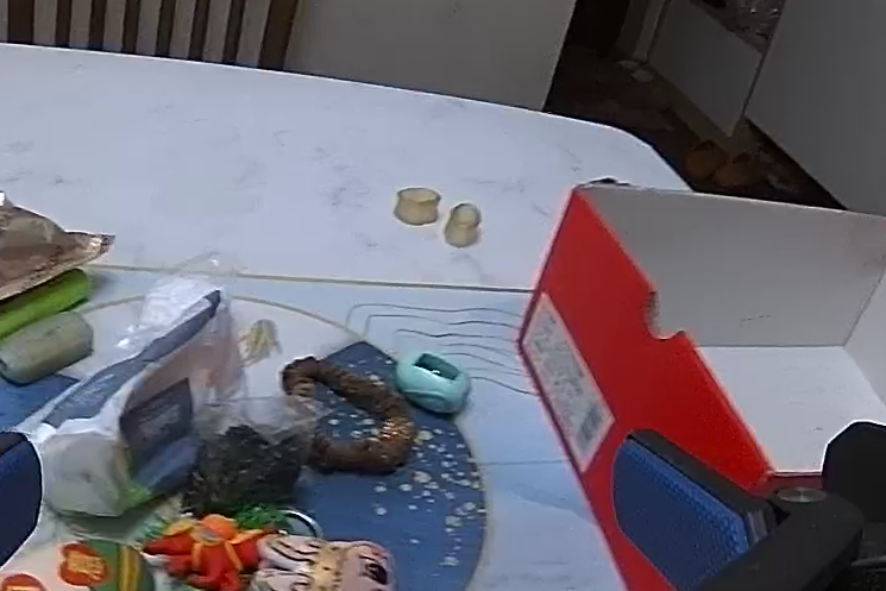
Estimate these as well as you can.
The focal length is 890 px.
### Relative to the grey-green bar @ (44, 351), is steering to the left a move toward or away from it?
Toward

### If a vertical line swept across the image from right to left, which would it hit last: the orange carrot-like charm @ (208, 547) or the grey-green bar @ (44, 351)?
The grey-green bar

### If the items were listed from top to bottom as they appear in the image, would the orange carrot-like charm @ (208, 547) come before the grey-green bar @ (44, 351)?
No

